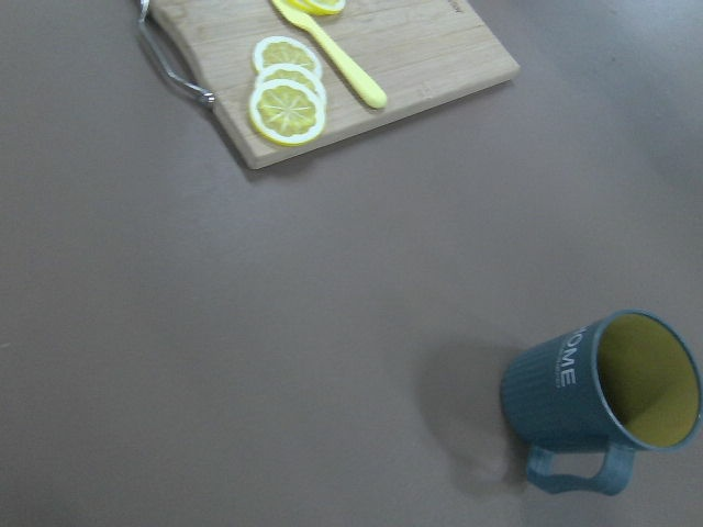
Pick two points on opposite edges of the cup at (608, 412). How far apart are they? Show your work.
Real size ≈ 8.6 cm
Opposite edges: (574, 331), (632, 470)
Size in the image = sqrt((632 - 574)^2 + (470 - 331)^2) = 151 px
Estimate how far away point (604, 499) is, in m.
0.366
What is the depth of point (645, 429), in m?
0.313
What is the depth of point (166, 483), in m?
0.276
